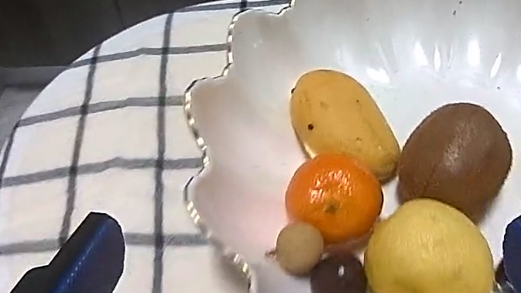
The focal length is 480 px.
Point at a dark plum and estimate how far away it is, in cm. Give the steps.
Position in the image: (339, 282)
Opposite edges: (311, 289), (366, 280)
Apparent span = sqrt((366 - 311)**2 + (289 - 280)**2) = 56 px
Physical span ~ 2.5 cm
Distance from the camera = focal length * physical span / apparent span = 480 * 2.5 / 56 = 21.4 cm
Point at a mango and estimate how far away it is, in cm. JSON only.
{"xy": [341, 122], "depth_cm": 25.8}
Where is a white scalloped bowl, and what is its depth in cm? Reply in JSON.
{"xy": [474, 30], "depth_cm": 33.0}
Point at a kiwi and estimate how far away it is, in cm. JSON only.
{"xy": [455, 157], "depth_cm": 22.4}
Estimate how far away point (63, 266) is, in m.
0.083
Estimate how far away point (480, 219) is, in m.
0.249
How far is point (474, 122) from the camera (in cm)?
23.3
